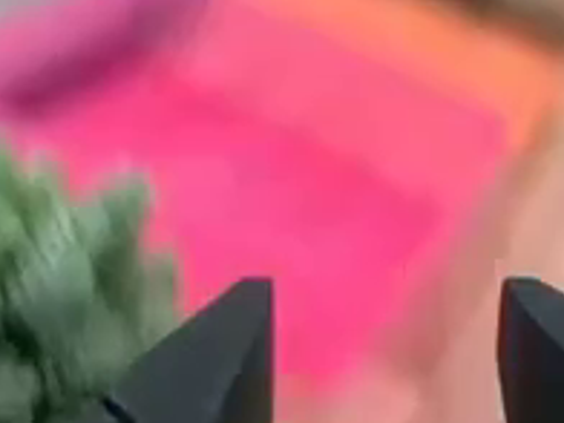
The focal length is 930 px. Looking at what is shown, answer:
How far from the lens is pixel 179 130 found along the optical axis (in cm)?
54.6

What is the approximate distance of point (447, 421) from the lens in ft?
1.378

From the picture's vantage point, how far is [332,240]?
0.498 m

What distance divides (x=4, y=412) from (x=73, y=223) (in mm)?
56

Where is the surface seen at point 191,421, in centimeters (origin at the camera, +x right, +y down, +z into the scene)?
(-0.7, 1.6, 7.2)

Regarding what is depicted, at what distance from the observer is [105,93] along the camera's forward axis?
563mm

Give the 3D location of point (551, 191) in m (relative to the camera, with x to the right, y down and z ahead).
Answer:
(0.164, -0.013, 0.564)

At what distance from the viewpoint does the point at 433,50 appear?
0.668 metres

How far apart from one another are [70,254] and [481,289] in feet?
0.917

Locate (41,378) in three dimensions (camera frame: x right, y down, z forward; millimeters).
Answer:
(-66, 46, 262)

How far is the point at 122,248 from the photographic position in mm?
283

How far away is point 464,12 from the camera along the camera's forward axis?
2.378 feet

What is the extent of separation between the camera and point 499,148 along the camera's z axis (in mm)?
494

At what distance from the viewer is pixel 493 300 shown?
0.484 m

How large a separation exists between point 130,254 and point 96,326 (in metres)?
0.033
